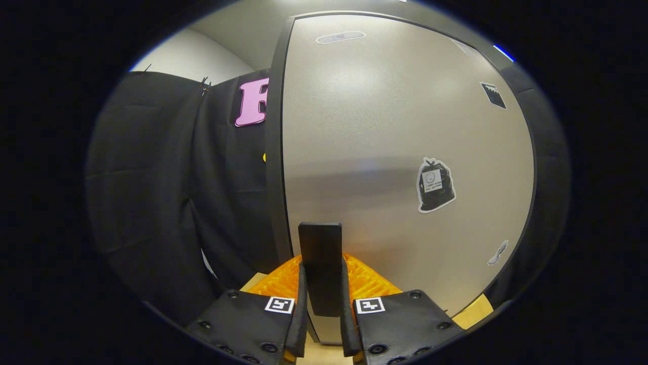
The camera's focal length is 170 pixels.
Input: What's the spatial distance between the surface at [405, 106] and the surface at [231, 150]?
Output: I get 75.2 cm.
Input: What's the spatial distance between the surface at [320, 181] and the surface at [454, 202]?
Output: I get 13.4 cm.
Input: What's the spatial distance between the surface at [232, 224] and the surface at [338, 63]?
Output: I get 78.4 cm.
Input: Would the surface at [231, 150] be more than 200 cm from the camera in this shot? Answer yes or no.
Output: no
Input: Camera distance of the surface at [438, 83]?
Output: 10.6 cm from the camera.
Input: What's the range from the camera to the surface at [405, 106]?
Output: Estimated at 11.5 cm.
